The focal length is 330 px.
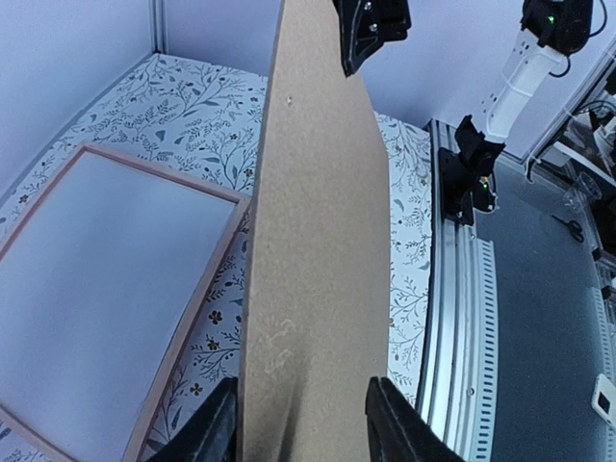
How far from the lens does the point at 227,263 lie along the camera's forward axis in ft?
1.404

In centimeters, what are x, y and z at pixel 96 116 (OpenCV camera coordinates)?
(-41.3, -21.7, 53.6)

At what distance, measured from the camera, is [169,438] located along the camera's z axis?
11.46 inches

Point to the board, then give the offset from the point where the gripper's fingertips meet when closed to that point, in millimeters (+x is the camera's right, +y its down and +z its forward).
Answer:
(317, 241), offset (4, -46, 36)

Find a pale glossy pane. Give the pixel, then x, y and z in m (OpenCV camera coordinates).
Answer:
(96, 289), at (-0.272, 0.082, 0.365)

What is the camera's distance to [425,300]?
453 millimetres

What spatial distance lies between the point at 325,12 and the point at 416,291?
397mm

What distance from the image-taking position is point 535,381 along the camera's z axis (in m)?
0.401

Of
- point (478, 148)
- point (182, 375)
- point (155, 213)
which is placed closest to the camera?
point (182, 375)

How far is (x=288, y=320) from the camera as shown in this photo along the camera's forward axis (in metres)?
0.099

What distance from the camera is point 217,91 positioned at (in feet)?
2.079

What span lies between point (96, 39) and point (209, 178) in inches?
16.32

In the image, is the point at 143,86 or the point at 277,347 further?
the point at 143,86

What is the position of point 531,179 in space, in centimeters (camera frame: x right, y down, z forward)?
(58.4, -12.1, 70.2)

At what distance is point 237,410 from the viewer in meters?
0.076

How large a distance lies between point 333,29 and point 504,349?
49.8 cm

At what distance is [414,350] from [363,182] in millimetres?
290

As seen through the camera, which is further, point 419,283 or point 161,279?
point 419,283

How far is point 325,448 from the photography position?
11.8cm
